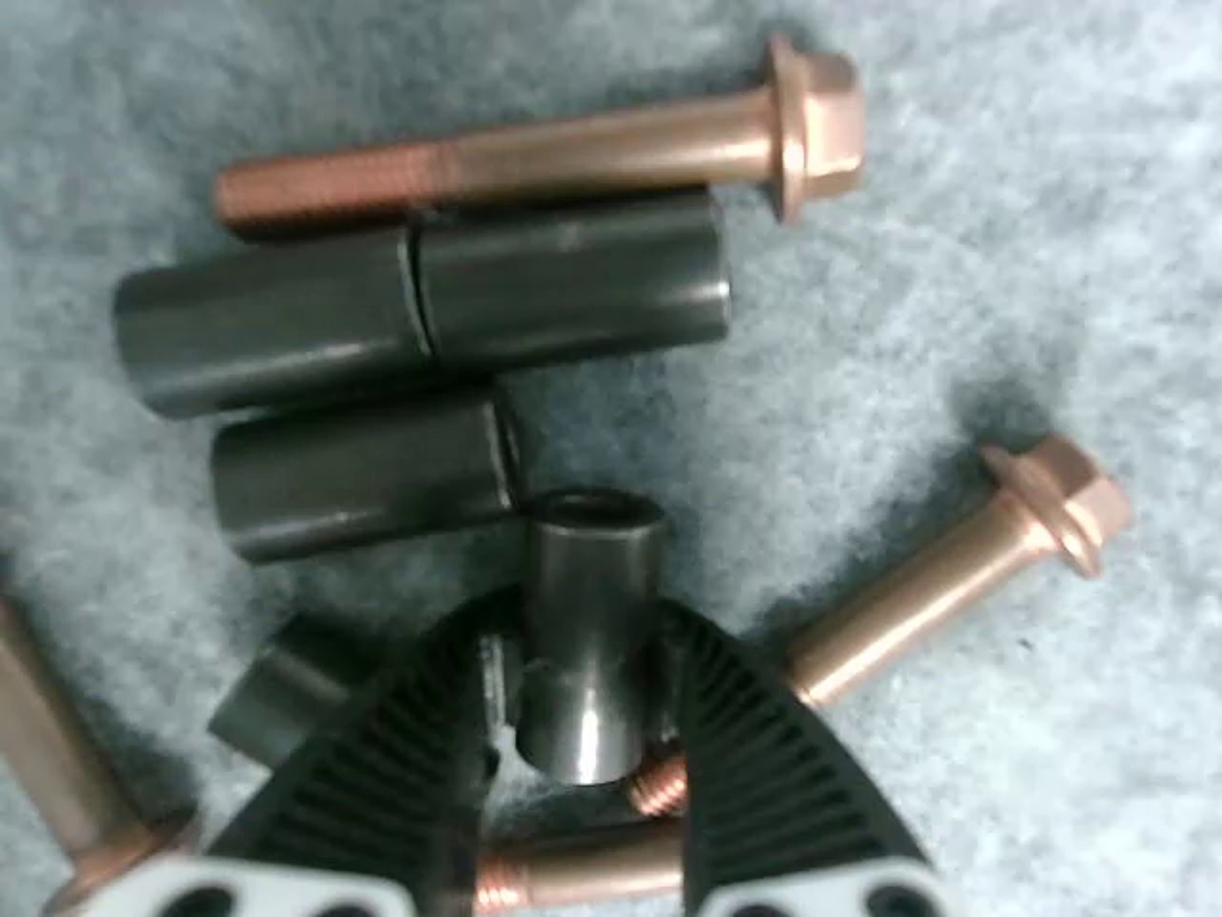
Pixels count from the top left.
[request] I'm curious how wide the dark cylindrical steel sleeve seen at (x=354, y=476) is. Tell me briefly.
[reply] Roughly 1.5 cm.
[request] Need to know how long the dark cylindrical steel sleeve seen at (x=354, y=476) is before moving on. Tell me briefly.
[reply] close to 3.4 cm
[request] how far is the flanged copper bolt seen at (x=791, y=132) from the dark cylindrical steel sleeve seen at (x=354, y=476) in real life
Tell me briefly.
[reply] The distance is about 6.0 cm.
